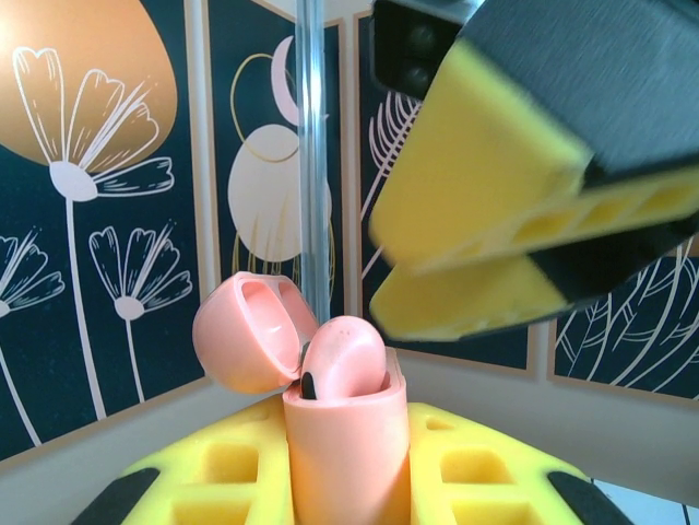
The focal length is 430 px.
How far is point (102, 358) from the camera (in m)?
0.54
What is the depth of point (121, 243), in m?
0.56
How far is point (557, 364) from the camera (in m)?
0.67
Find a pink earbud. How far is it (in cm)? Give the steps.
Position in the image: (343, 365)
Endpoints: (304, 358), (384, 358)
Size in pixels = 384 - 304 = 80 px
Physical size ≈ 1.4 cm
Distance = focal length * physical size / size in pixels = 430 * 1.4 / 80 = 7.5 cm
